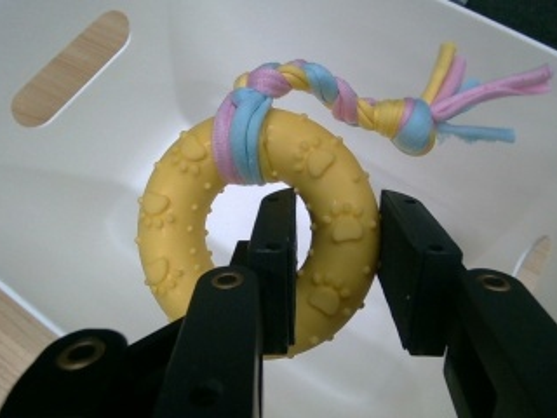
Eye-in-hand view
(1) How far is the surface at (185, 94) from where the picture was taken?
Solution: Roughly 29.8 cm
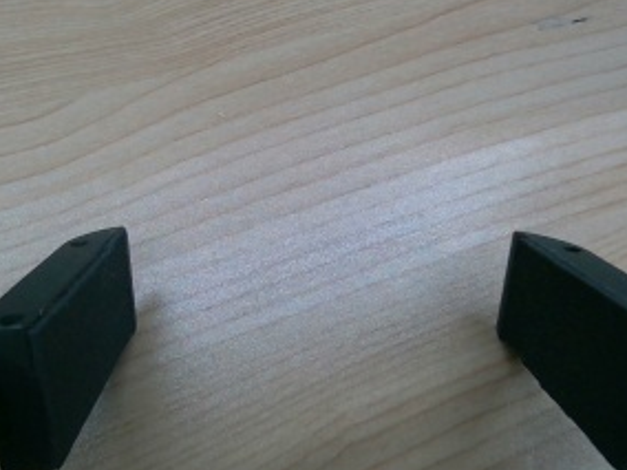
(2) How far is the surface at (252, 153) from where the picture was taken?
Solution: Roughly 12.7 cm
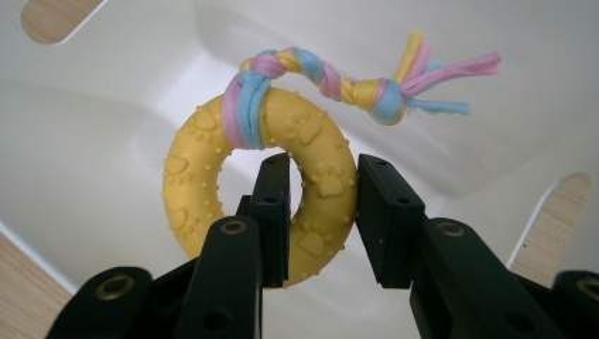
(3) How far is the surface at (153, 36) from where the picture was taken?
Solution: Roughly 21.5 cm
